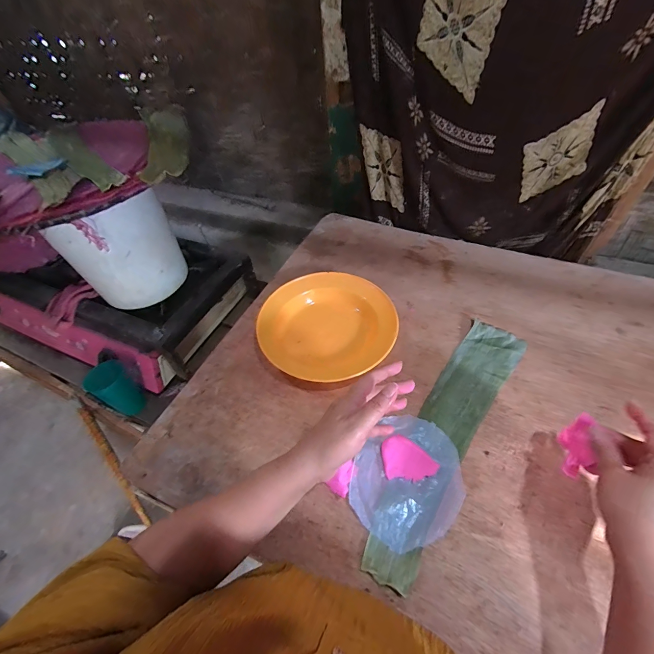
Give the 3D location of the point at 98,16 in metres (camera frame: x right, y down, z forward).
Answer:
(-0.535, -0.727, 0.780)

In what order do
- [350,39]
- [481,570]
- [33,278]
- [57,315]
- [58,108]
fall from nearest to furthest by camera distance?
1. [481,570]
2. [350,39]
3. [57,315]
4. [33,278]
5. [58,108]

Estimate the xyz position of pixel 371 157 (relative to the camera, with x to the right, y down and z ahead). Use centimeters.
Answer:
(8.8, -33.5, 65.9)

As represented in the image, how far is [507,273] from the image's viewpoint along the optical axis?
0.63m

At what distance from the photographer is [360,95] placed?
0.59 metres

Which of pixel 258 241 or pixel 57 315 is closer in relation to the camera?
pixel 57 315

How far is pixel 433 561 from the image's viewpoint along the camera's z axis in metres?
0.36

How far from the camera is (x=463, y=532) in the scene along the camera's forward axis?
375 mm

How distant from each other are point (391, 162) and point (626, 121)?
35.2 cm

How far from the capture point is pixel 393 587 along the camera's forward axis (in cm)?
34.0

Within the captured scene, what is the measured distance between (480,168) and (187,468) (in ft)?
2.22

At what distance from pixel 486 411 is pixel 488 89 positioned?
485mm

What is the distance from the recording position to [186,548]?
11.20 inches

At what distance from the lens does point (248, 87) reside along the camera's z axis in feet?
2.72

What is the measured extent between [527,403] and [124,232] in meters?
0.70

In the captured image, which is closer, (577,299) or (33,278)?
(577,299)

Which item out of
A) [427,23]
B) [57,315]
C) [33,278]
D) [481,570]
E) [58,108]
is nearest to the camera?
[481,570]

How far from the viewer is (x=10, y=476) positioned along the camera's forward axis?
1.46 m

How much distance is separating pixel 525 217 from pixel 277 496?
641 mm

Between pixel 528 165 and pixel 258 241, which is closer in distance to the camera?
pixel 528 165

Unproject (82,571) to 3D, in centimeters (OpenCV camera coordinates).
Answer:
(-19.9, 19.9, 27.2)

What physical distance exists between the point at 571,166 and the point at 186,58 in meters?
0.89

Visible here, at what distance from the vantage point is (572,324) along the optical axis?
53.8cm
